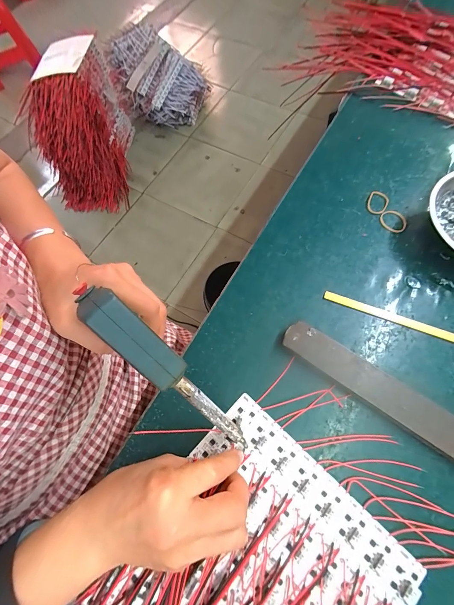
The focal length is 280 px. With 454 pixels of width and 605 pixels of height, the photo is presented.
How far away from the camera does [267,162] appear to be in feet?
4.370

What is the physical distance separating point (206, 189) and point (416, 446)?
4.304ft

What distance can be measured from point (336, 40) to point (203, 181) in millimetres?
942

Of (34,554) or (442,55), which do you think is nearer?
(34,554)

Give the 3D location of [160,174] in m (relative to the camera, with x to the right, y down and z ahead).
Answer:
(-0.333, -0.637, 1.402)

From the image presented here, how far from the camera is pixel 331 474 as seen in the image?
0.259 meters

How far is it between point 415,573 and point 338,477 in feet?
0.284

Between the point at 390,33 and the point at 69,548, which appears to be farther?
the point at 390,33

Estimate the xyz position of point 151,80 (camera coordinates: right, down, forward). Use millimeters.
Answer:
(-382, -1115, 1418)

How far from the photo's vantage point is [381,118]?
40.5cm

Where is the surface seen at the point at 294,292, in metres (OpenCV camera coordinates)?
(0.077, -0.011, 0.322)

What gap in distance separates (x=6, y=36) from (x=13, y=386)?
9.264 feet

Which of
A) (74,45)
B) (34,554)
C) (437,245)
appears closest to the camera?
(34,554)

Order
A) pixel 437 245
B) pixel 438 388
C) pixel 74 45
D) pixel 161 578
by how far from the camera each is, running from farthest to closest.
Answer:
1. pixel 74 45
2. pixel 437 245
3. pixel 438 388
4. pixel 161 578

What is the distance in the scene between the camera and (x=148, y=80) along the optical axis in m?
1.422

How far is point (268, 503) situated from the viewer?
0.253 m

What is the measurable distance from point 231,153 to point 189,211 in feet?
1.328

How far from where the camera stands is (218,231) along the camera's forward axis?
122.1 centimetres

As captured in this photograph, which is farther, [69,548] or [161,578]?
[161,578]

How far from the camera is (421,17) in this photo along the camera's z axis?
451 mm

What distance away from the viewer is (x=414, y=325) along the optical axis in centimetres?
30.3

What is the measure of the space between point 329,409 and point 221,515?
140mm

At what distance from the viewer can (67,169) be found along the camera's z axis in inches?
47.80
